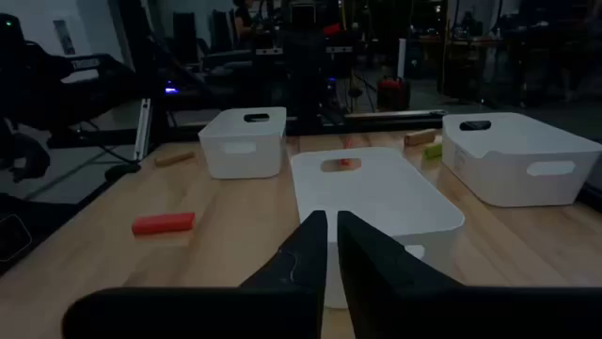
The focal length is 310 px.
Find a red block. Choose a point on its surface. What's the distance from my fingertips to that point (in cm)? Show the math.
Where the fingertips would meet: pixel (333, 223), depth ≈ 10.9 cm
Red block: pixel (167, 222), depth ≈ 39.2 cm
Forward = object depth − fingertip depth = 39.2 − 10.9 = 28.3 cm
Right of the fingertips ≈ -18.6 cm
Down from the fingertips ≈ 4.8 cm
Distance = √(forward² + right² + down²) = √(28.3² + (-18.6)² + 4.8²) = 34.2 cm
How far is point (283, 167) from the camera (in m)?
0.57
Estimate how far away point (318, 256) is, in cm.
7.3
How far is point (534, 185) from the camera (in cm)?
38.4
